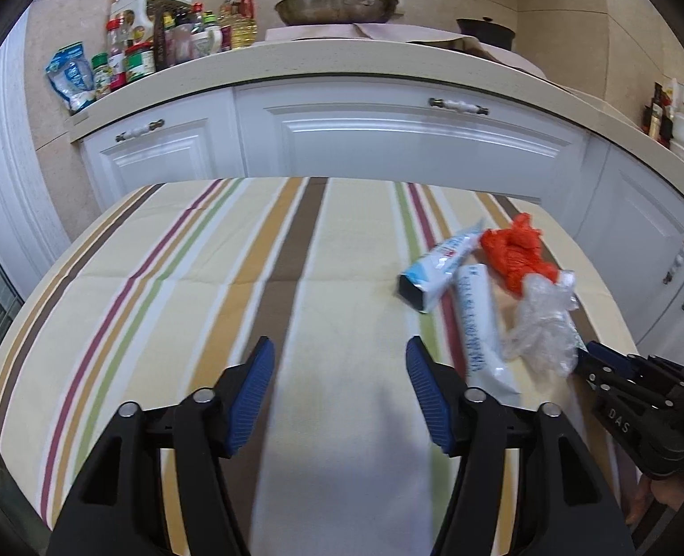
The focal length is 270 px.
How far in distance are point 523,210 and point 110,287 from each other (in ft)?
1.828

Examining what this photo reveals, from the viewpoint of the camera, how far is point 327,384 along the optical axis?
16.5cm

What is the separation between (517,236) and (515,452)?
173 millimetres

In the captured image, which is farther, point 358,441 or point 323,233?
point 323,233

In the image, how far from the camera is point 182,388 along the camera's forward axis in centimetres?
15.5

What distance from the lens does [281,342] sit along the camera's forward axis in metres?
0.188

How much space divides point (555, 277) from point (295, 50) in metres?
0.449

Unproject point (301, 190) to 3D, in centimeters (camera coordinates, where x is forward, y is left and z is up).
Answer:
(36.2, 5.5, 12.0)

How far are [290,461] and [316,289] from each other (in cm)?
13.7

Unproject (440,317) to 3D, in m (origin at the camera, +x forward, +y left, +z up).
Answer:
(0.203, -0.077, -0.031)

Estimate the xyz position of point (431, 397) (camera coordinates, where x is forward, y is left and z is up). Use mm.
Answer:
(86, -31, -42)

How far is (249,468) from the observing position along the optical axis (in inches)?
4.84

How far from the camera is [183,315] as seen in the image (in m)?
0.203

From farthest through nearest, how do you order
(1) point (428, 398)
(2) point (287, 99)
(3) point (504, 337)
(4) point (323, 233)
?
(2) point (287, 99)
(4) point (323, 233)
(3) point (504, 337)
(1) point (428, 398)

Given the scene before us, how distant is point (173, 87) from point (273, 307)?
43.6 cm

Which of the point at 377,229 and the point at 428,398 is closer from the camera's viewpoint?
the point at 428,398

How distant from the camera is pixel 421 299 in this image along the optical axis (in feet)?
0.649

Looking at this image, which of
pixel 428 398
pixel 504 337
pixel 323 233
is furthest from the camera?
pixel 323 233

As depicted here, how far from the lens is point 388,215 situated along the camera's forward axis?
31.3 centimetres

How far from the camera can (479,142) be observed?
17.49 inches

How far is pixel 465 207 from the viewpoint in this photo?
1.103ft

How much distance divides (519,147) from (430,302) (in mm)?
490

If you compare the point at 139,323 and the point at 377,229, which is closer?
the point at 139,323
